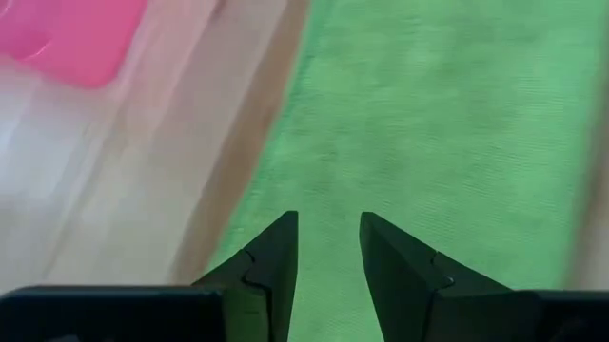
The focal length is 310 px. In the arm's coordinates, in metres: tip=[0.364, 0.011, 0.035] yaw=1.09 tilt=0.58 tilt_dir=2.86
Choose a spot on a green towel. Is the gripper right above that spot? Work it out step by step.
Green towel: at (430, 136)
Going straight down, the gripper lands at: (340, 232)
Offset right in the image ~ 0.049 m
Offset up in the image ~ 0.050 m
Image right, in the arm's axes = (cos(yaw), sin(yaw)) = (cos(1.09), sin(1.09)) = (0.462, 0.887)
Image up, in the arm's axes = (-sin(yaw), cos(yaw)) = (-0.887, 0.462)
Move = offset right * image right + offset up * image up = 0.049 * (0.462, 0.887) + 0.050 * (-0.887, 0.462) = (-0.022, 0.067) m
Target = tip + move = (0.364, 0.011) + (-0.022, 0.067) = (0.342, 0.078) m
Distance to move = sqrt((-0.022)**2 + 0.067**2) = 0.071 m
Lined up (within 0.02 m)? 0.071 >= 0.02, so no
